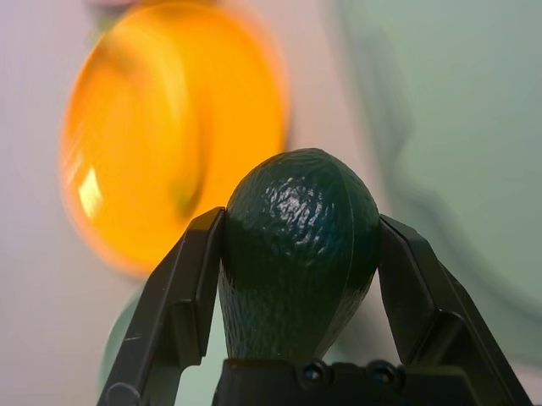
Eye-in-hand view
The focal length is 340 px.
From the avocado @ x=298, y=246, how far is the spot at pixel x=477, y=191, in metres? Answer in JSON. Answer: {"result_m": 0.130}
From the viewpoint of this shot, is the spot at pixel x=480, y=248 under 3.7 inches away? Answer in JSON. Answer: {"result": false}
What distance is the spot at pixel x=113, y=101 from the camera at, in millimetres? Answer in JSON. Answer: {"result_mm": 281}
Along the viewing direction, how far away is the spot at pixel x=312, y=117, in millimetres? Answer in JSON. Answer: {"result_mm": 222}
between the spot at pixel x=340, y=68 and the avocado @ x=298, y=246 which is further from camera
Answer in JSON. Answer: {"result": "spot at pixel x=340, y=68"}
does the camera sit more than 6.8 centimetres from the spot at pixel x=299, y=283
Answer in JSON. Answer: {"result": true}
